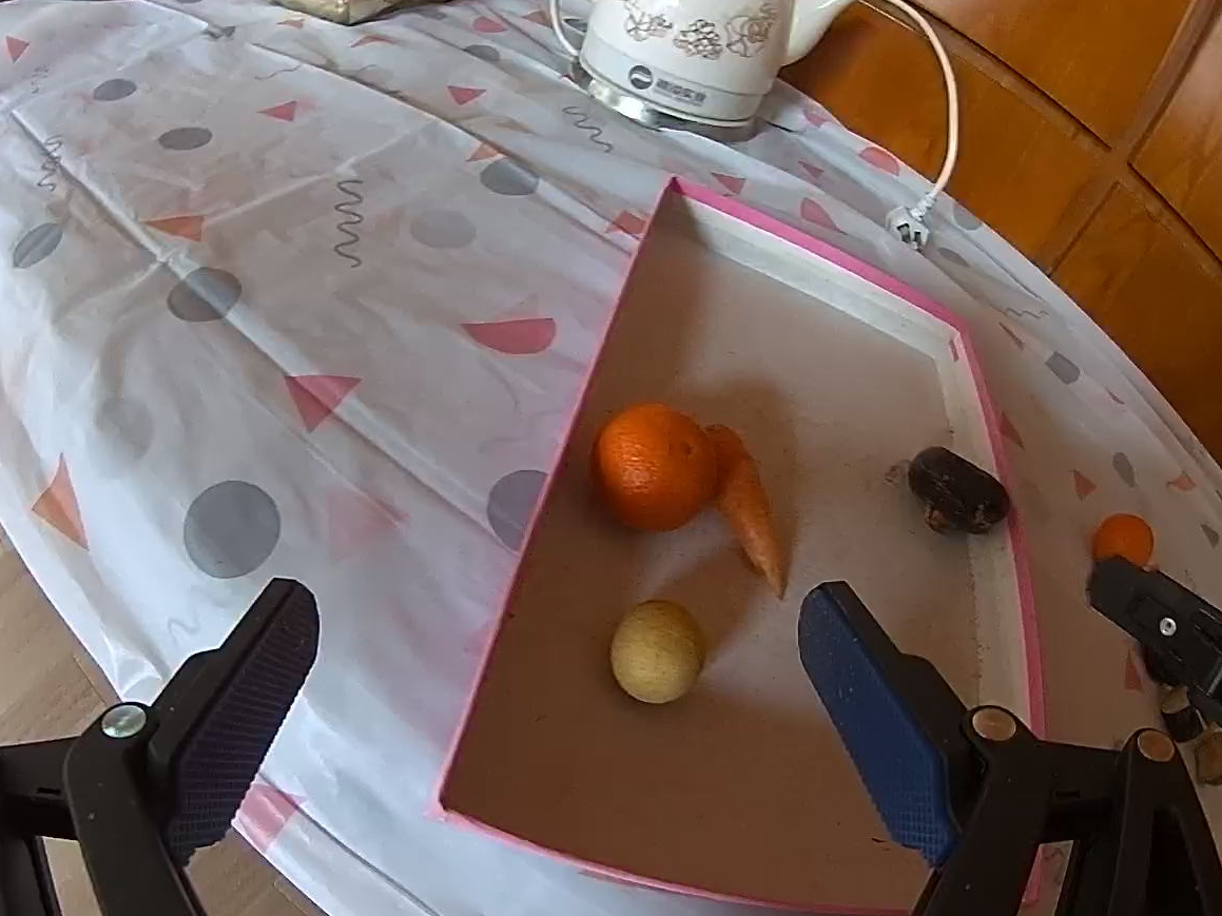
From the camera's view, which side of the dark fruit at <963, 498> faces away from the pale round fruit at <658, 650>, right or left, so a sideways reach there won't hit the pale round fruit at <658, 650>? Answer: Right.
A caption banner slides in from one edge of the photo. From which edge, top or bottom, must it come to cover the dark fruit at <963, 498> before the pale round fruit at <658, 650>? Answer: Top.
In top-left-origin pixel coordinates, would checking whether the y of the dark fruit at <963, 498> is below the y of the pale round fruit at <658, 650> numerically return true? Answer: Yes.
